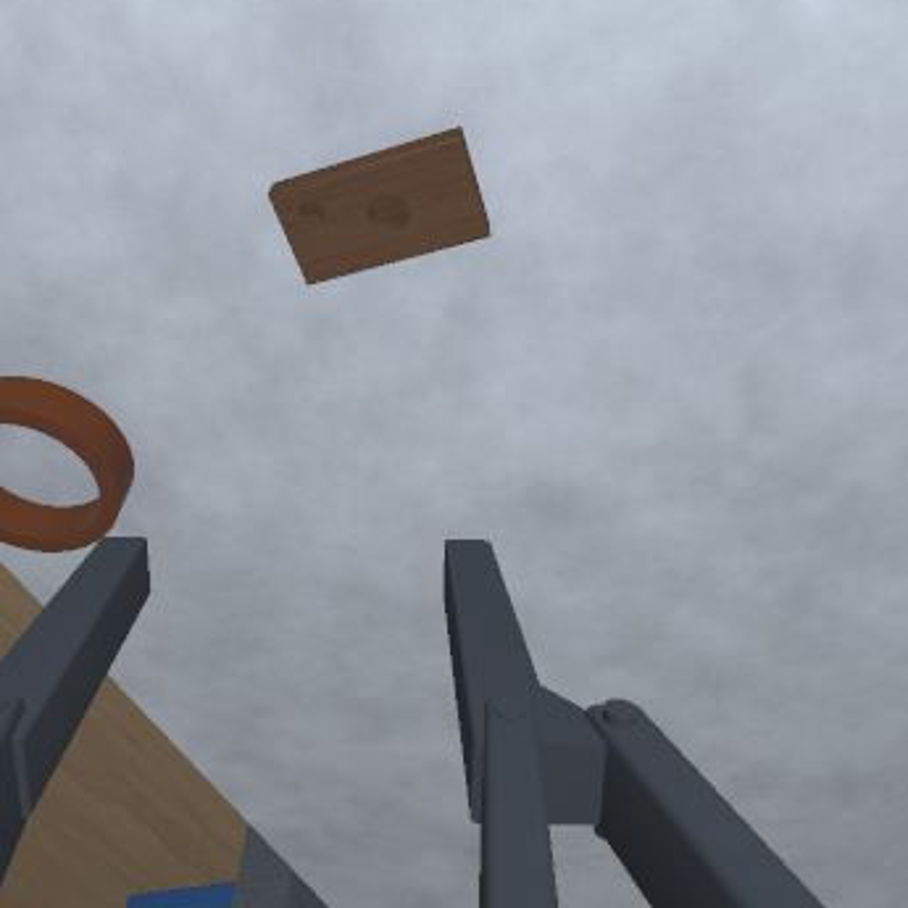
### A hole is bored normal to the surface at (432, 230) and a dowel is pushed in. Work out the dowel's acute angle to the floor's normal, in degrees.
0 deg

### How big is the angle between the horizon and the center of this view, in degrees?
50 deg

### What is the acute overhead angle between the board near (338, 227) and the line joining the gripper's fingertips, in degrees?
19 deg

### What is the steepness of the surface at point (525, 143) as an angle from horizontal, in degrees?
0 deg

